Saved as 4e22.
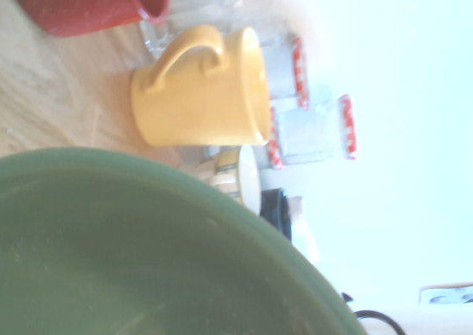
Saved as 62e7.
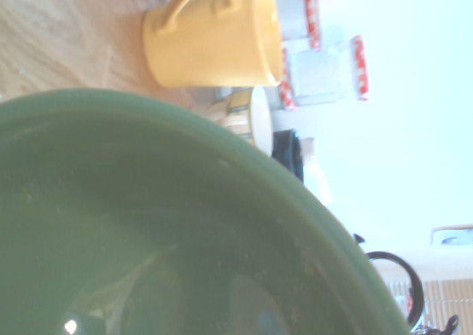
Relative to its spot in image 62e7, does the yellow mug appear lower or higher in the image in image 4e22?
lower
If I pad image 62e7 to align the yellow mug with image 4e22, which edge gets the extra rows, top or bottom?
top
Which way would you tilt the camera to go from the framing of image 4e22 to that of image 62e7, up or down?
down
